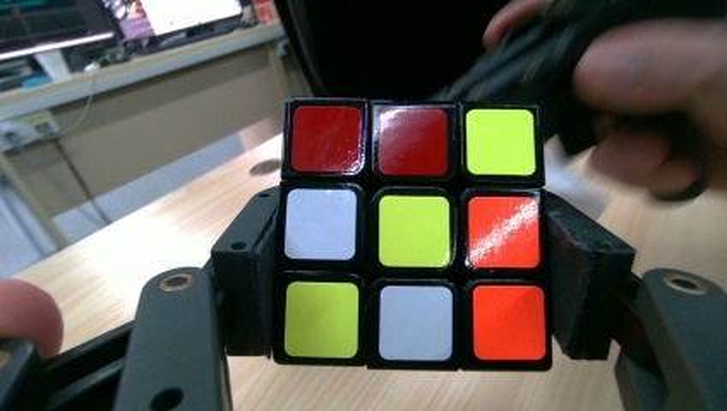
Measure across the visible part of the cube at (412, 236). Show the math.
True span ≈ 6.0 cm
Endpoints: (412, 101), (412, 369)
Span in the image = 369 - 101 = 268 px
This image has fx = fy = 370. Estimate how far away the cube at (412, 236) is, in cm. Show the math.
Depth = focal length × true span / span in the image = 370 × 6.0 / 268 = 8.3 cm
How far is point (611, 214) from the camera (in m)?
0.31
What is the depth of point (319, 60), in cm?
148.6
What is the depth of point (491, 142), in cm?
8.6
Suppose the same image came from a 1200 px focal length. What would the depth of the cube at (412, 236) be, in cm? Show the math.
Depth = focal length × true span / span in the image = 1200 × 6.0 / 268 = 26.9 cm
